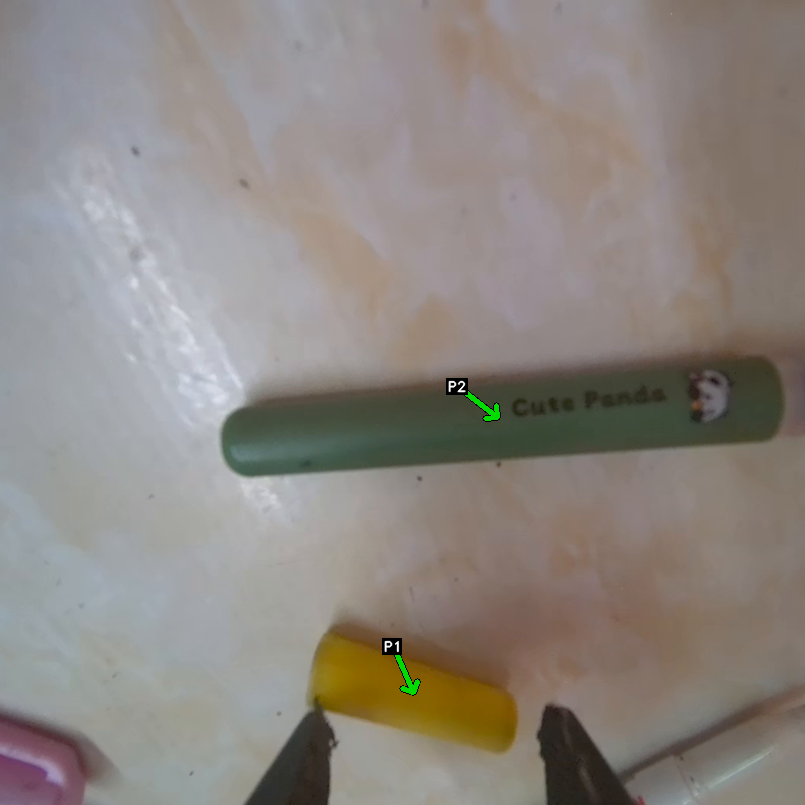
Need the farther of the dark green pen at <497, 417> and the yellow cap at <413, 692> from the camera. the yellow cap
